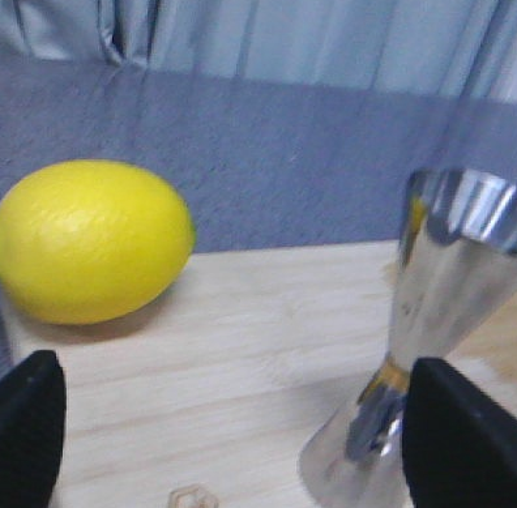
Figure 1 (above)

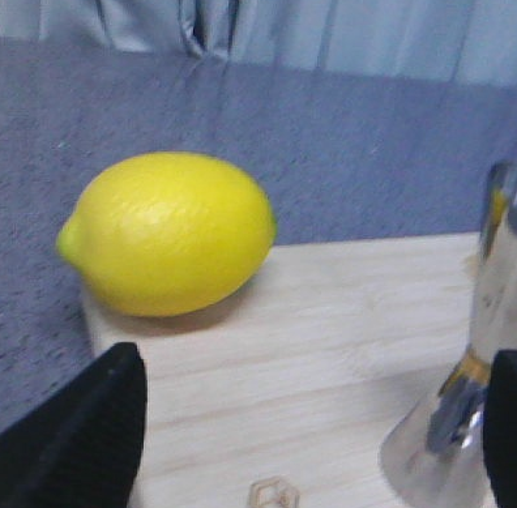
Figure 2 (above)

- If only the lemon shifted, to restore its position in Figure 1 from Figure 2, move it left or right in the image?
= left
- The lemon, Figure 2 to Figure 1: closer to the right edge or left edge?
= left edge
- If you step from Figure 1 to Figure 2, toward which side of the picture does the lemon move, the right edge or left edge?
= right edge
